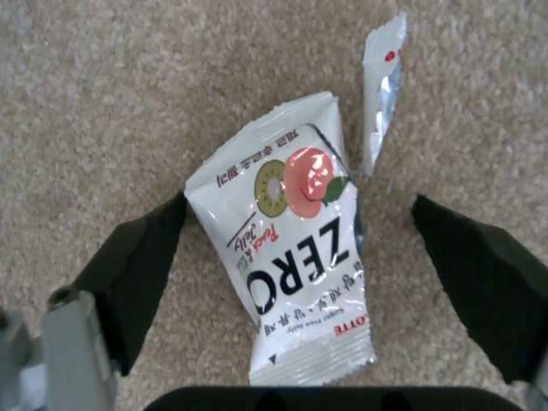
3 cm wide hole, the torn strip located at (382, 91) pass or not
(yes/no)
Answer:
Yes
